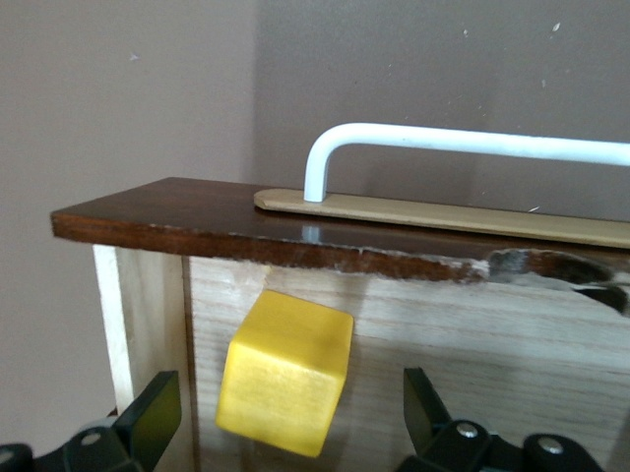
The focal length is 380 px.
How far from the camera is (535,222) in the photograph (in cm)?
14.5

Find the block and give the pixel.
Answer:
[284,372]

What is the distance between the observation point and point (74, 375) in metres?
0.41

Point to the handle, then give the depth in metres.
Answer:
[463, 143], 0.136 metres

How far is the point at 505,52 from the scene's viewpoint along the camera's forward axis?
0.25 m

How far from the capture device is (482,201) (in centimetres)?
28.1

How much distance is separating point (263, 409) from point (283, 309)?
45 mm

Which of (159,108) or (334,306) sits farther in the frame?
(159,108)

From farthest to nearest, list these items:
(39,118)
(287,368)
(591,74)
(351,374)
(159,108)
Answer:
(39,118)
(159,108)
(591,74)
(351,374)
(287,368)

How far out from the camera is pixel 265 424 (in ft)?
0.53

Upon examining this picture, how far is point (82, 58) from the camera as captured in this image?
29.1cm

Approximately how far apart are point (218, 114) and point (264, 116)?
0.119 ft

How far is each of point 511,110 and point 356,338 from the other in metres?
0.19

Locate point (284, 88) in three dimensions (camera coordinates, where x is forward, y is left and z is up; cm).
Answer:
(27.3, 2.3, 10.8)

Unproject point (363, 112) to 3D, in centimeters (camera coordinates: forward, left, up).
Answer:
(27.0, -3.3, 8.9)

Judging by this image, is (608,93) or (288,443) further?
(608,93)

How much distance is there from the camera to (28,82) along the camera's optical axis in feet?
1.00

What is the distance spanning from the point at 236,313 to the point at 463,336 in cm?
11.6

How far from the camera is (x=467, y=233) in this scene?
0.445 ft
